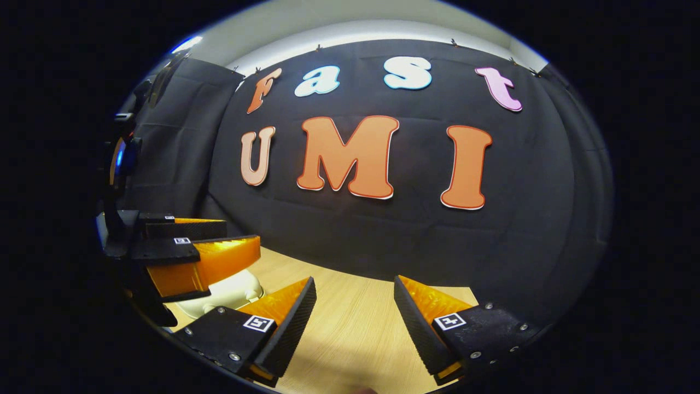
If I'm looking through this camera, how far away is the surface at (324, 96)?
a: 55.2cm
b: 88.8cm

a

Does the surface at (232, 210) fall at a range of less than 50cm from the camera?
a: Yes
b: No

b

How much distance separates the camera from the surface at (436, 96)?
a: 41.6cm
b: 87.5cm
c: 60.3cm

a

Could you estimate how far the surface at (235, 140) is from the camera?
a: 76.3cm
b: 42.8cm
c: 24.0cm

a

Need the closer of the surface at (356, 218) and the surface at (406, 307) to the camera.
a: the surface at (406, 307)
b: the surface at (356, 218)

a

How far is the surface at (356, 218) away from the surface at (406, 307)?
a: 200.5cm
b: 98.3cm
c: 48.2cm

c

